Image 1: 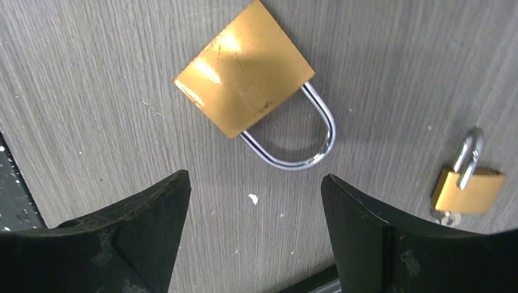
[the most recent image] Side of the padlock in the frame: right.
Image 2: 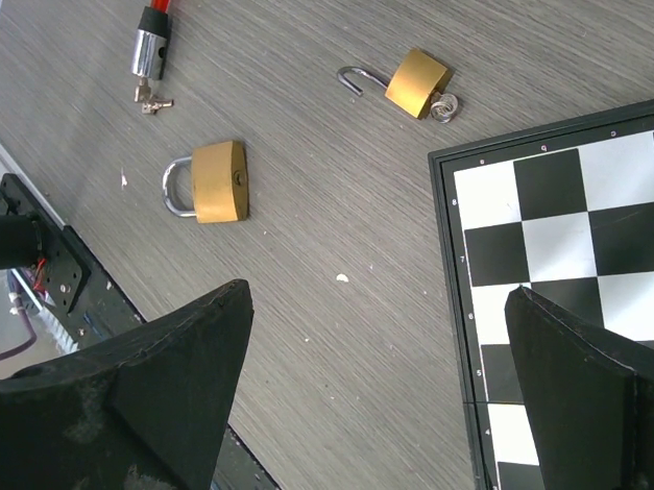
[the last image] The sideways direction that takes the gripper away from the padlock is right.
